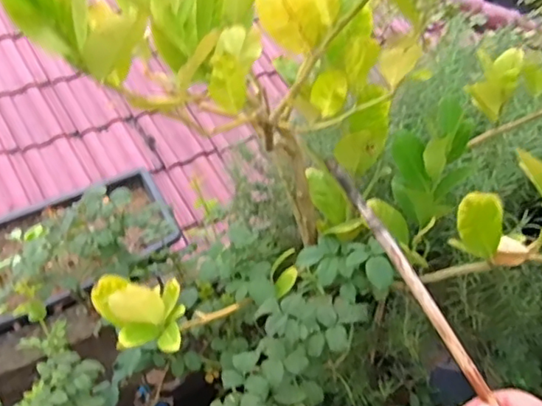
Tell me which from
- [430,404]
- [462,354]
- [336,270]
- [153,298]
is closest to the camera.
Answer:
[462,354]

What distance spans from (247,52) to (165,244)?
20.44 inches

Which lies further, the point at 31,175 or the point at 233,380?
the point at 31,175

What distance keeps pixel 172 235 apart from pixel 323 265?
299 mm

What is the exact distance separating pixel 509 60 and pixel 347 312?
30.5cm

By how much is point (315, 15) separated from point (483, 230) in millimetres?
233

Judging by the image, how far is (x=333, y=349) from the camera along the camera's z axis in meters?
0.580

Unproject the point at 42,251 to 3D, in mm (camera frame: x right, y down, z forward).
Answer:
(-290, 62, 732)

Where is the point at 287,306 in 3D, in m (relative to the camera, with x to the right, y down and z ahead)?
(0.017, 0.107, 0.602)

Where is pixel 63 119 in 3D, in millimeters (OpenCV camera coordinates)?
(-968, -390, 2702)

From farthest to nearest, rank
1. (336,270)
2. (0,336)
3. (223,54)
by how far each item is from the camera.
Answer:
(0,336)
(336,270)
(223,54)

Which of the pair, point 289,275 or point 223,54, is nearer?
point 223,54

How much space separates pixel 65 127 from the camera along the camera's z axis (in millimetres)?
2678

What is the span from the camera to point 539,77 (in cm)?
57.6

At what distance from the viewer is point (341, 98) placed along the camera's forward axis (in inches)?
16.13

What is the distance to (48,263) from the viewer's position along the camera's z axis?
0.724 meters

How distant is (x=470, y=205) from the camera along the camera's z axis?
18.62 inches

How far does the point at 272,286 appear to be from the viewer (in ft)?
2.277

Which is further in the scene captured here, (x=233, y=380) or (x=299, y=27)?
(x=233, y=380)

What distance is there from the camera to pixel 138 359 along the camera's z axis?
68.1cm

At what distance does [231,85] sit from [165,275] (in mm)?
577

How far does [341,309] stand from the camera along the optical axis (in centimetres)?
61.8

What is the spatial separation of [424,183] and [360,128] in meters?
0.089
